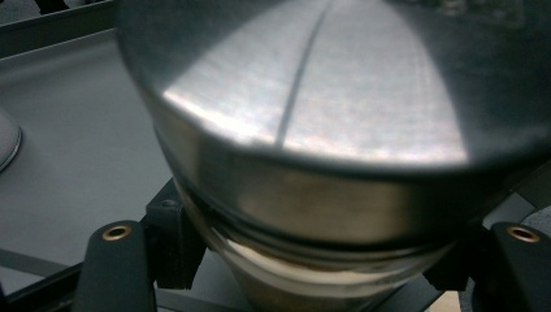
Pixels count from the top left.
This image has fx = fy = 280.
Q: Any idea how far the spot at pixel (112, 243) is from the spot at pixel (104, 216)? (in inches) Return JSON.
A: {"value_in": 5.2}
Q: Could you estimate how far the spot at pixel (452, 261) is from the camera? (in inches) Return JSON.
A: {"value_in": 3.0}
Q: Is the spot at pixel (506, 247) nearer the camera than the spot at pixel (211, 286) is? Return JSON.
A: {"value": true}
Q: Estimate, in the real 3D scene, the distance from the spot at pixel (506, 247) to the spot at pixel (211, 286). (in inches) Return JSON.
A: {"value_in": 4.8}
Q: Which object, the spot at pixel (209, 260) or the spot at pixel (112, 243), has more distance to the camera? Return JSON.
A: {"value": "spot at pixel (209, 260)"}
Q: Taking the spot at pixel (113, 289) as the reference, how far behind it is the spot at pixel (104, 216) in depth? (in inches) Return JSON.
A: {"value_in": 4.8}
